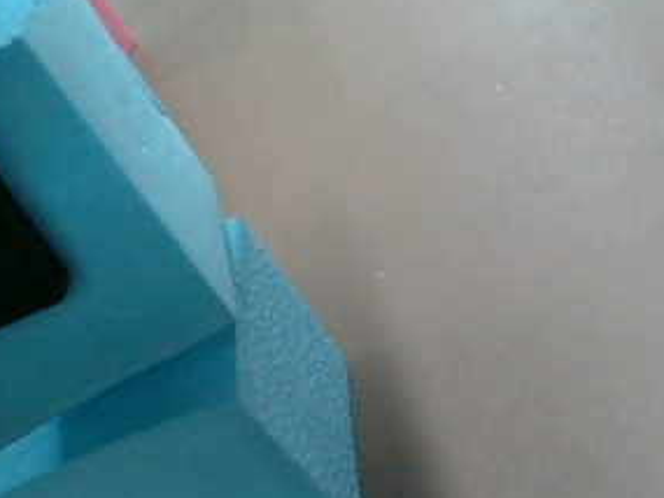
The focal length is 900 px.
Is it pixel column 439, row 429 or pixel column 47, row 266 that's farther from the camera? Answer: Pixel column 439, row 429.
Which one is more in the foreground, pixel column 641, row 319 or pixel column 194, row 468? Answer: Pixel column 194, row 468.
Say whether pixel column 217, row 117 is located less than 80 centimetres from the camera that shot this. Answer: Yes.
